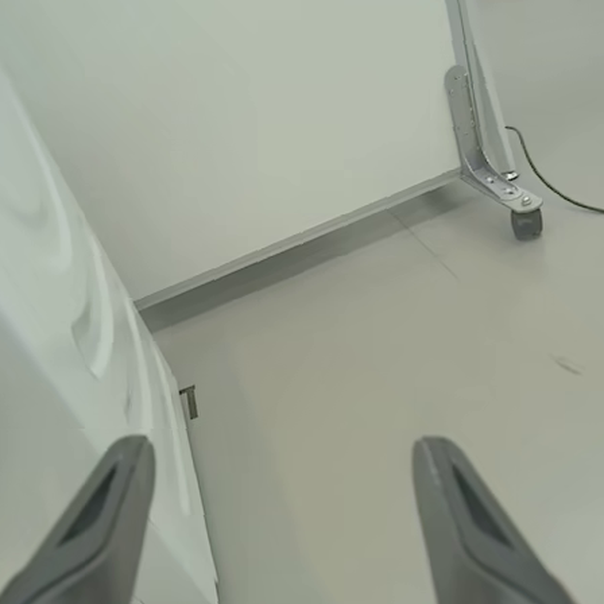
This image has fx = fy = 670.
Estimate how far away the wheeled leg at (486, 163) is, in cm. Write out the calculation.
Physical span ~ 25.4 cm
Endpoints: (448, 96), (531, 239)
Span in pixels = sqrt((531 - 448)**2 + (239 - 96)**2) = 165 px
Distance from the camera = focal length * physical span / span in pixels = 670 * 25.4 / 165 = 103.1 cm
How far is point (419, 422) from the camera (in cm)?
76.1
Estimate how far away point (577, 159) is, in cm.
109.6
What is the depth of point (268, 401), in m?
0.890
